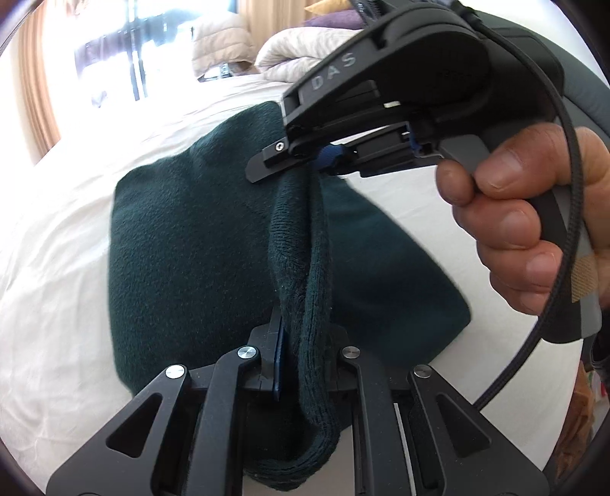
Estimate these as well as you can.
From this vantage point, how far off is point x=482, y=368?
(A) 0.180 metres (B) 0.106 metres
(A)
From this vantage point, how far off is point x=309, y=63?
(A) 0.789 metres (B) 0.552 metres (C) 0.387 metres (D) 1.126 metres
(A)
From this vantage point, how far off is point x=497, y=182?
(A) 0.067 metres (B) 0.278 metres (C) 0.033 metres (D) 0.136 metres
(A)
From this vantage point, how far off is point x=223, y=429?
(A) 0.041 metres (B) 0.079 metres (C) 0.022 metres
(A)
